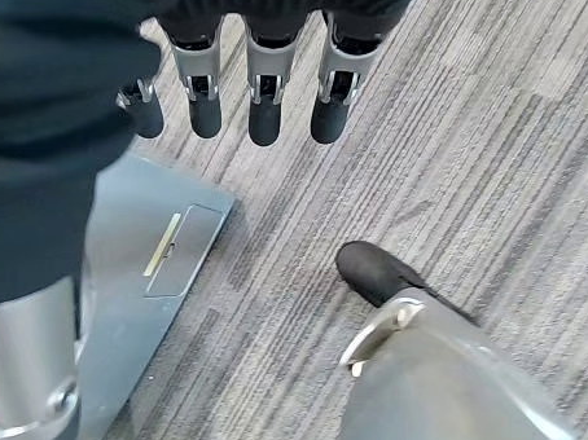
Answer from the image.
How far is the surface at [367, 17] from the surface at [535, 338]? (in centimetres) Tell me briefly.

Approximately 54 centimetres.

Where along the depth axis is the surface at [534, 251], counting from the camera? (in centimetres) Answer in a sentence.

It's 54 centimetres away.

As seen in the photo, which lies farther from the camera: the surface at [367, 17] or the surface at [535, 338]? Answer in a sentence.

That would be the surface at [535, 338].

